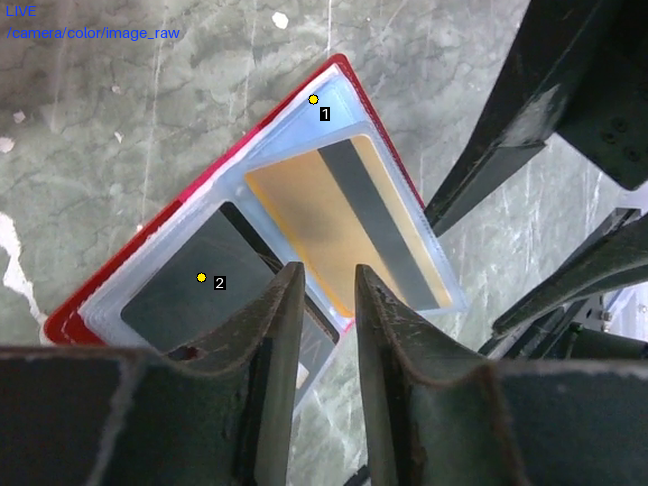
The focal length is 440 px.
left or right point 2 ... Left
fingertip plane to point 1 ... 7.5 centimetres
